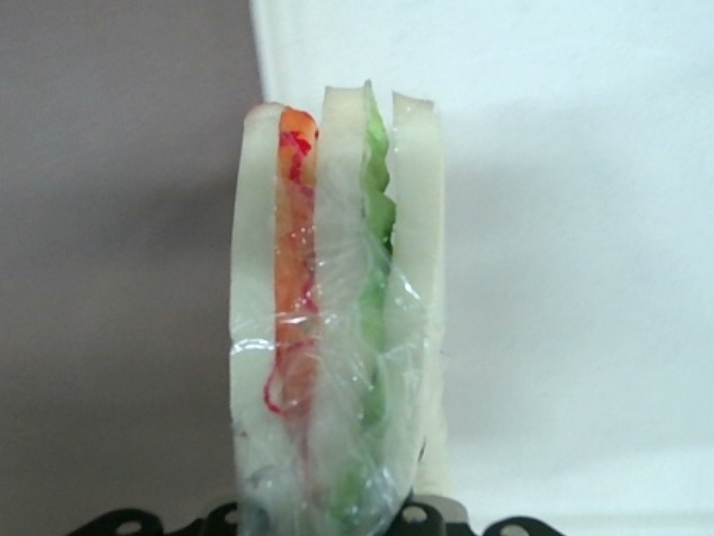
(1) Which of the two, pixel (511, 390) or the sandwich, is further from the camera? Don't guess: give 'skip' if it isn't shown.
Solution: pixel (511, 390)
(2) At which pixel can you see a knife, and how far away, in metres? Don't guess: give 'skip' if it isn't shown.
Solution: skip
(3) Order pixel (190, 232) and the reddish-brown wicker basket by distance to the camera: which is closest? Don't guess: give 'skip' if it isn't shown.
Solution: skip
